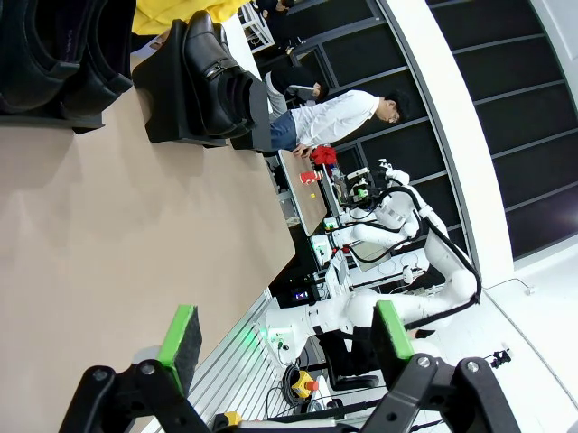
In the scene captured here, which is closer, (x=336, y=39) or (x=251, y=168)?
(x=251, y=168)

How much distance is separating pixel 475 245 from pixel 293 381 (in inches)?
158.30

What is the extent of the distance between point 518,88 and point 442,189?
1927mm

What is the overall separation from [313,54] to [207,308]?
15.409 ft

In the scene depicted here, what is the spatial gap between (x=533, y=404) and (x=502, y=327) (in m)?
1.35

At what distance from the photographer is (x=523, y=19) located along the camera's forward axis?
3241 mm

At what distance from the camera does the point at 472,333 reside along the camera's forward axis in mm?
3163

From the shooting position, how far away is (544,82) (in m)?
3.39

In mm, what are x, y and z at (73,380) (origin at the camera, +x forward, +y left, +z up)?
(262, 225, -167)

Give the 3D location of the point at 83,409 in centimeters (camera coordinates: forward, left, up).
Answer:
(7.4, 6.3, -5.8)

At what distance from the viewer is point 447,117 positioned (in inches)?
154.33

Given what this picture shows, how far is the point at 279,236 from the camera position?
1.11 meters

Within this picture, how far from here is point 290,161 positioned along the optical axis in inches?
89.10

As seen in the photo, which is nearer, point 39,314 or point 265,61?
point 39,314

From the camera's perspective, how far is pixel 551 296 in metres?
2.92

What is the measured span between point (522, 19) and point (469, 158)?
96.26 inches

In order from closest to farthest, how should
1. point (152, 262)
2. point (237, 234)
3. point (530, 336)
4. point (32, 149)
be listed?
point (32, 149) < point (152, 262) < point (237, 234) < point (530, 336)

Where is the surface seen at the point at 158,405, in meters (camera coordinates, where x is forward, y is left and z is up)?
(0.085, 0.040, -0.057)

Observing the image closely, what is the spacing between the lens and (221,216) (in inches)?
29.25

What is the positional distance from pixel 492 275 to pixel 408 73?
10.364 feet

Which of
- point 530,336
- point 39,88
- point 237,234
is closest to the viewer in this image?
point 39,88

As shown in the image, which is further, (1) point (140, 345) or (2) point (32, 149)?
(1) point (140, 345)

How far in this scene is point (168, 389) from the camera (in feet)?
0.30
